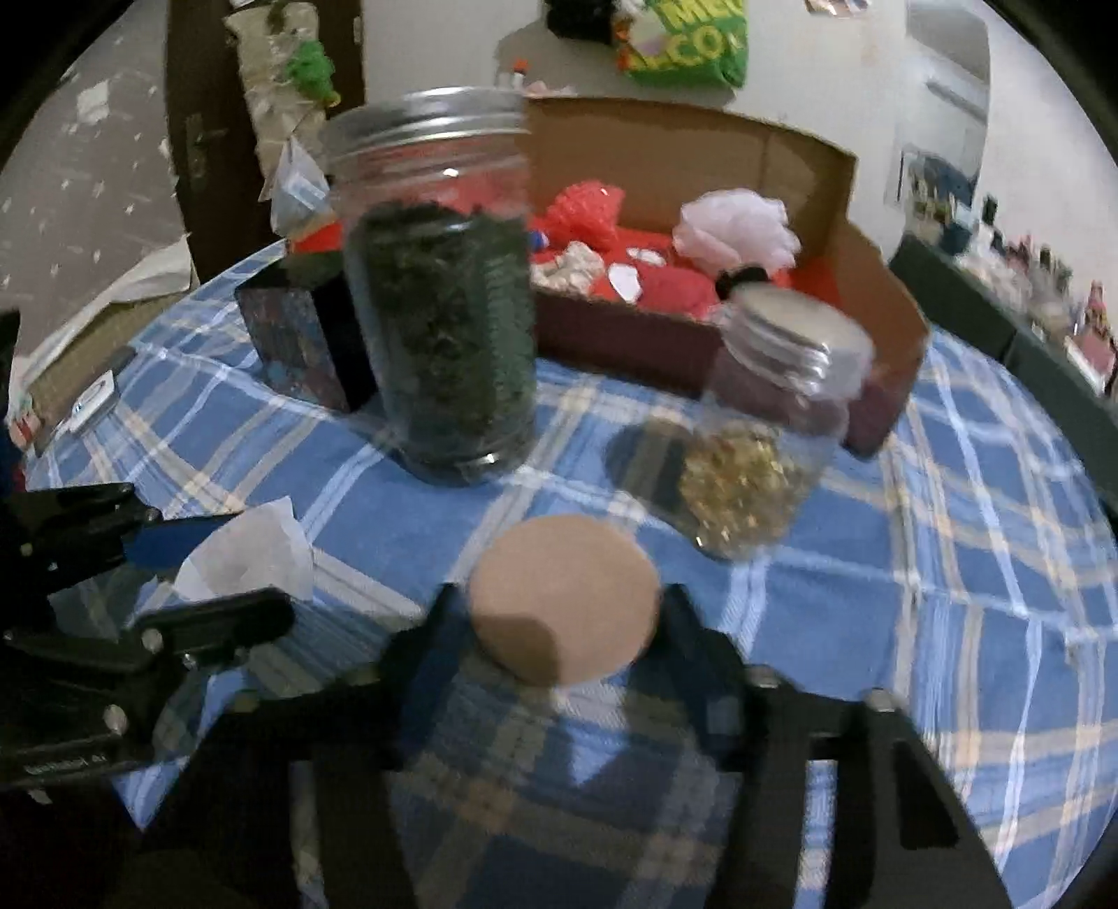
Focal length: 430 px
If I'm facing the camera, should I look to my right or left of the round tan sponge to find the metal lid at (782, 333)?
left

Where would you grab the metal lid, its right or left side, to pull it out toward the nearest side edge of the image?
right

